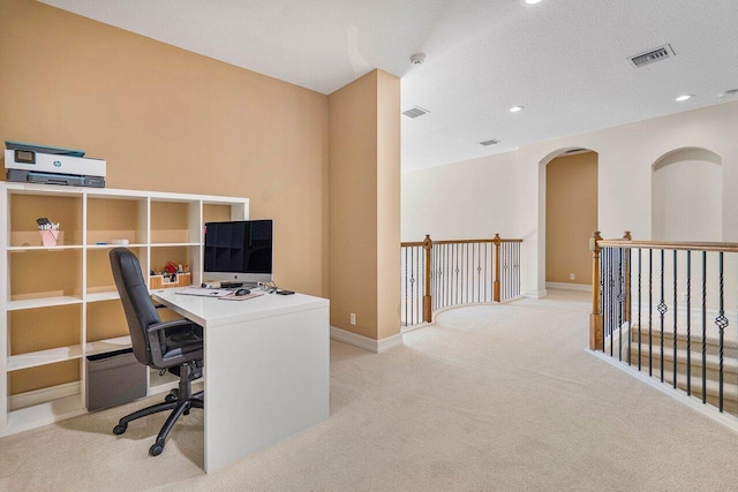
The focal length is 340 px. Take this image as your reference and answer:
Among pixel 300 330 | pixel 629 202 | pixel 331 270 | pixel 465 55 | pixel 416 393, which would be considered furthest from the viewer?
pixel 629 202

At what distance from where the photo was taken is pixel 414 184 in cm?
879

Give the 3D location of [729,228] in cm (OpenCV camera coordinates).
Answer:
(442, -21, 418)

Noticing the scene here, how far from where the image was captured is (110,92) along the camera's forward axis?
2.62 m

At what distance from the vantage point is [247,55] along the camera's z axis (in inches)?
122

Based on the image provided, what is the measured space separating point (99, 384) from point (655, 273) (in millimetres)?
6442

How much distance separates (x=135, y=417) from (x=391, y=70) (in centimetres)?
348

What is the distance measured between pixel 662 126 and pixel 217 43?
18.5 ft

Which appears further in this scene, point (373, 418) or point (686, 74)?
point (686, 74)

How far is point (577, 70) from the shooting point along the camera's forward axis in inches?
135

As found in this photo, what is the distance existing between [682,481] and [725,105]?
4.88m

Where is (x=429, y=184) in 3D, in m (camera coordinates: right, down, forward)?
(1.49, -1.50, 8.40)

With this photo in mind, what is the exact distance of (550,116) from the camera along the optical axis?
4746mm

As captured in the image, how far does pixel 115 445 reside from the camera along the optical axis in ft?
6.25

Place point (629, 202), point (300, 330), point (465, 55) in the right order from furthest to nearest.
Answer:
point (629, 202), point (465, 55), point (300, 330)

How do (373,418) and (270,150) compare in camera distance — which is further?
(270,150)

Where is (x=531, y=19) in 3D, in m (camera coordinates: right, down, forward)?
(1.25, -1.75, 2.63)

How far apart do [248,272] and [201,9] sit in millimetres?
1955

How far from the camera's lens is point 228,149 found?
3223 millimetres

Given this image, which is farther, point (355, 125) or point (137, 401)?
point (355, 125)

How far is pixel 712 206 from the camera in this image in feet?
14.6

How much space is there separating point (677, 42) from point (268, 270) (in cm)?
389

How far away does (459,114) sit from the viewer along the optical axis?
468 cm
